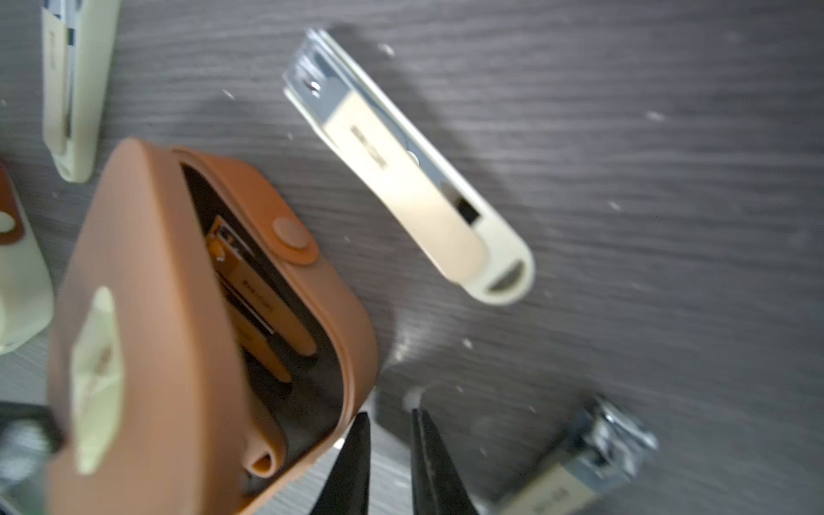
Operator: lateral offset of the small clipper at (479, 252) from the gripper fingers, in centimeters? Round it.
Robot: 2 centimeters to the right.
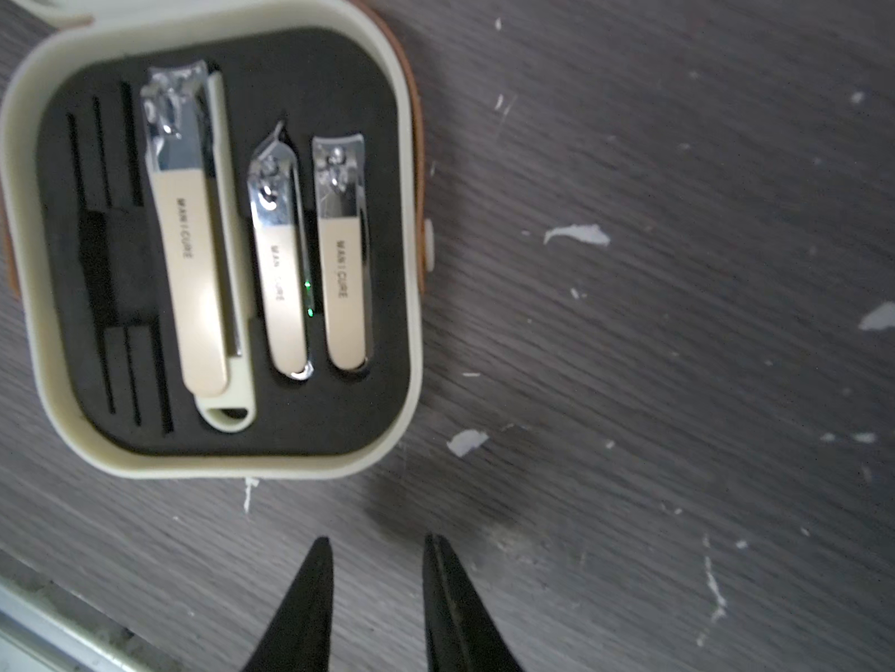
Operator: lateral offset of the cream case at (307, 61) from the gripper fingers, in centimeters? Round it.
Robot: 2 centimeters to the left.
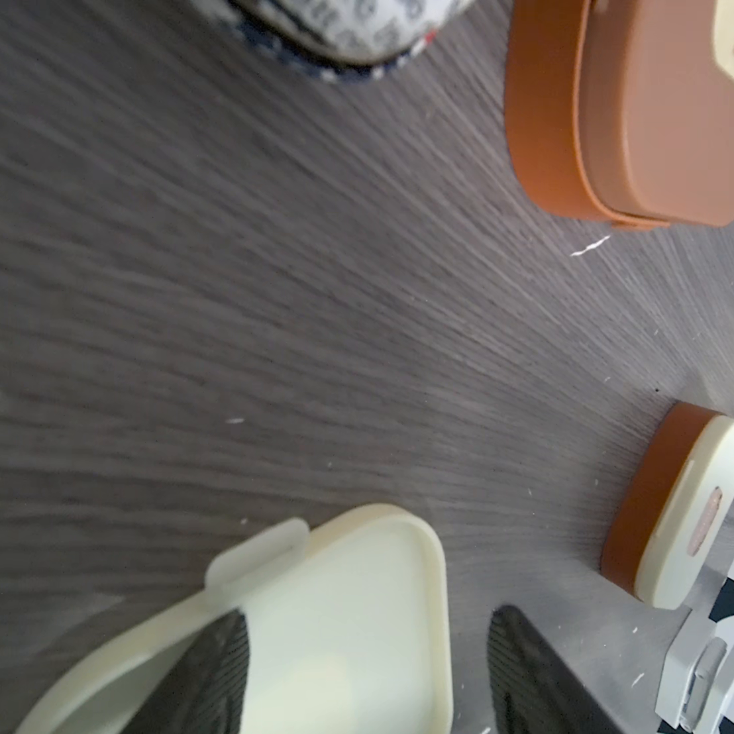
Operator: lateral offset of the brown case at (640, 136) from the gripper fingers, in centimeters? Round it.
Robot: 6 centimeters to the right.
